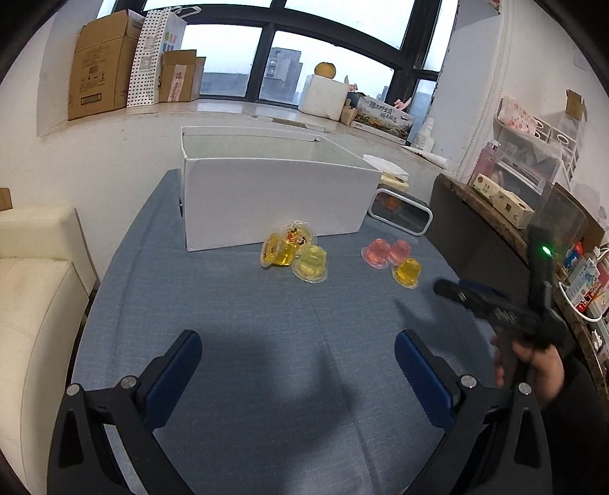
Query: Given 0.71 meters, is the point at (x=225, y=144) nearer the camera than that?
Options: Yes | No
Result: Yes
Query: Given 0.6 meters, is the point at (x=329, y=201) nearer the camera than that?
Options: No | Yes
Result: Yes
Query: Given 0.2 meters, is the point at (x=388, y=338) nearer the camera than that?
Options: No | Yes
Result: No
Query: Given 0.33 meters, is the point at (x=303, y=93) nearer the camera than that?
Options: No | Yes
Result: No
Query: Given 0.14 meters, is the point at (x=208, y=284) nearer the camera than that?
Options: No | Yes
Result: No
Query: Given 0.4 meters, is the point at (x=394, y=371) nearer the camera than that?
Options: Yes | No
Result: Yes
